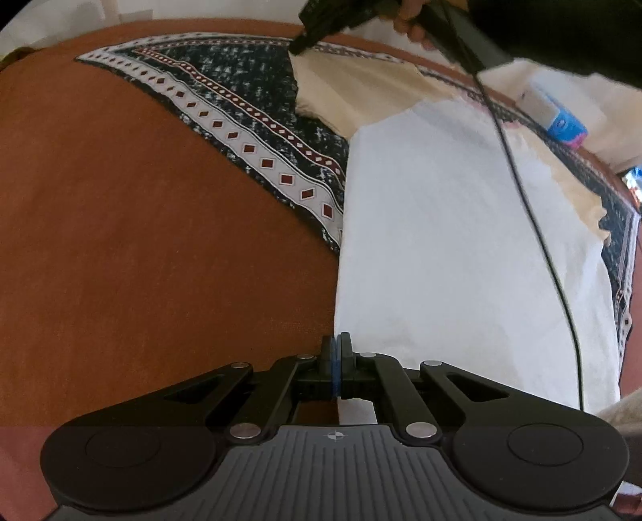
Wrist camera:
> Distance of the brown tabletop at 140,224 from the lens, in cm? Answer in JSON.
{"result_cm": 16.0}
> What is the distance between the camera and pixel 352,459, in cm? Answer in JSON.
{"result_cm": 5.2}
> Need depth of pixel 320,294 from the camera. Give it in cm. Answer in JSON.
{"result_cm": 17.5}
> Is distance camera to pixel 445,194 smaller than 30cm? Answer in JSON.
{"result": true}
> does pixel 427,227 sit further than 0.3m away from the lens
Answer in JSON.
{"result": false}
